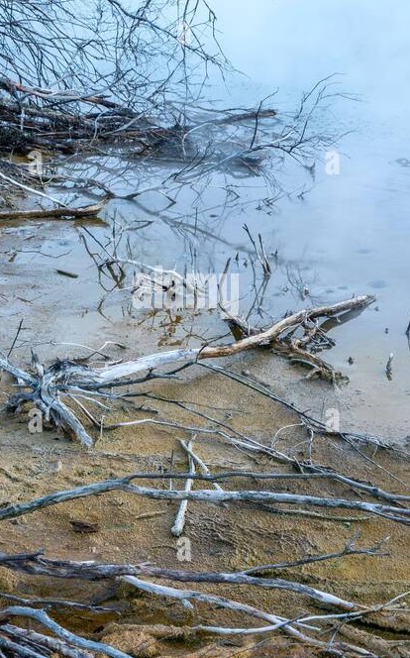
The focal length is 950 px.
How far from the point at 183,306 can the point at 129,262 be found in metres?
0.61

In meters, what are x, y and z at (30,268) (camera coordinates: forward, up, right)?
(7.08, 0.46, -1.31)

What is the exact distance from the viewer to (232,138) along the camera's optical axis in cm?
1135

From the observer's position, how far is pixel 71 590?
337 centimetres

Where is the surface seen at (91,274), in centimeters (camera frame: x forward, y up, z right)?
(702, 41, -84)

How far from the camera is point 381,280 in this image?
714 centimetres

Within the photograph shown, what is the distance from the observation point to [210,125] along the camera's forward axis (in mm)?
11217

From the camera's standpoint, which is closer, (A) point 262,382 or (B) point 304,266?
(A) point 262,382

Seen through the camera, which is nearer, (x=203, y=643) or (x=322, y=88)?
(x=203, y=643)

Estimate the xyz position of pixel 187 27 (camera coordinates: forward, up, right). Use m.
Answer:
(8.54, 2.70, -0.16)

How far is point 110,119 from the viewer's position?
1054cm

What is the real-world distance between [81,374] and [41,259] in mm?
2673

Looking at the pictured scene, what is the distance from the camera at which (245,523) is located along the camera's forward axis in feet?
12.8

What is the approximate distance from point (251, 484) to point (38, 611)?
1.60 meters

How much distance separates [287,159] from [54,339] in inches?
245

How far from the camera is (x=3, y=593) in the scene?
2.96 m

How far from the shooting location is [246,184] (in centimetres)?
1023

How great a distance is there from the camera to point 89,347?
18.1 ft

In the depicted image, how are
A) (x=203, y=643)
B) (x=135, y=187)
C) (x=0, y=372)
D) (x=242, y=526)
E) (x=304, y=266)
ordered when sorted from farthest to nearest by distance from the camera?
(x=135, y=187), (x=304, y=266), (x=0, y=372), (x=242, y=526), (x=203, y=643)

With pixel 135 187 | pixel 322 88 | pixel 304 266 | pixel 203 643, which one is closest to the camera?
pixel 203 643

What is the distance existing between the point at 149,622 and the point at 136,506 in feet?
2.64

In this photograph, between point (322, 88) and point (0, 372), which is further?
point (322, 88)

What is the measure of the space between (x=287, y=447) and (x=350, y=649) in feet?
5.92
